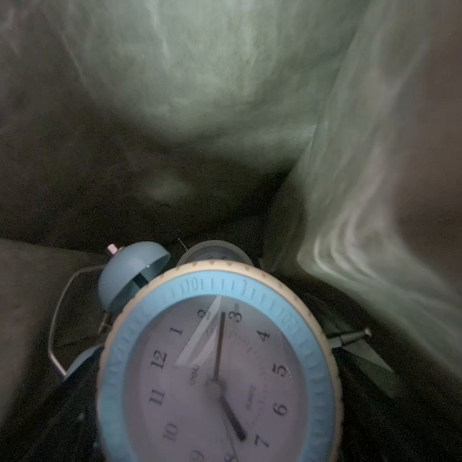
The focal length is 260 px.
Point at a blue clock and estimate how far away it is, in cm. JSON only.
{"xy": [220, 380], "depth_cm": 8.6}
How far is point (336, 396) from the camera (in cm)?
7.8
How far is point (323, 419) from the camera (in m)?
0.08
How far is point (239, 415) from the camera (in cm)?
8.4
